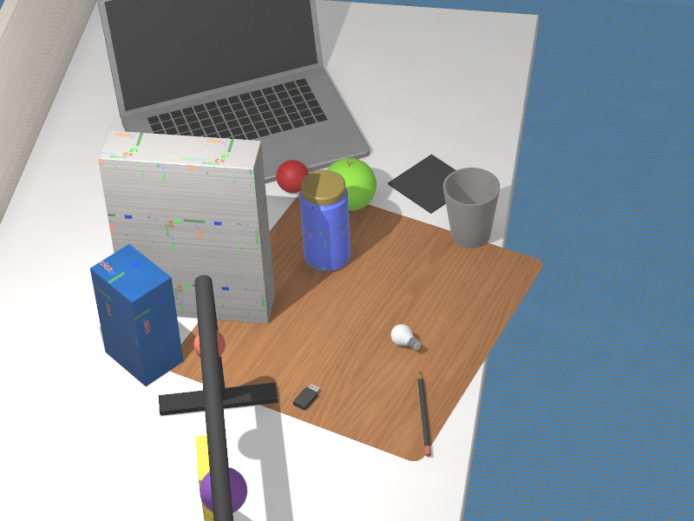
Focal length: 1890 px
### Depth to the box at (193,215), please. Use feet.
8.3 ft

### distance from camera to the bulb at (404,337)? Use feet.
8.5 ft

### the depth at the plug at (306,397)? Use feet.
8.4 ft

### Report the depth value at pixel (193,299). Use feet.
8.7 ft

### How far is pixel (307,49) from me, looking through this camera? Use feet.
9.9 ft

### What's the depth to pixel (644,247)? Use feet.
12.0 ft

